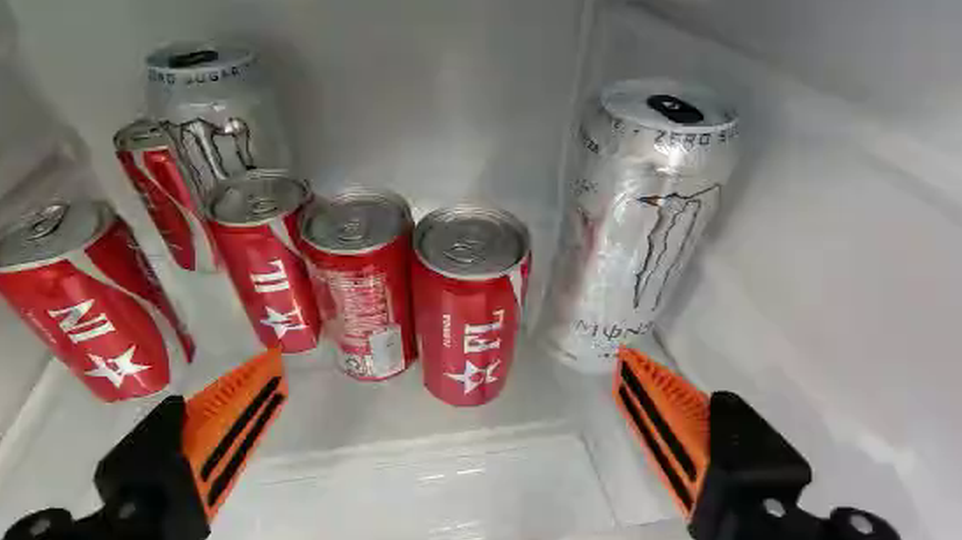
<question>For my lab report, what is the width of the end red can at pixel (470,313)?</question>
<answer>53 mm</answer>
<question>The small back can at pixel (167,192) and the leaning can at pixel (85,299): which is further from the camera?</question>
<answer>the small back can</answer>
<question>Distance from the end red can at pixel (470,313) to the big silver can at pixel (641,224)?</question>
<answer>84 mm</answer>
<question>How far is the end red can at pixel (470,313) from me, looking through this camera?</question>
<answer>192 mm</answer>
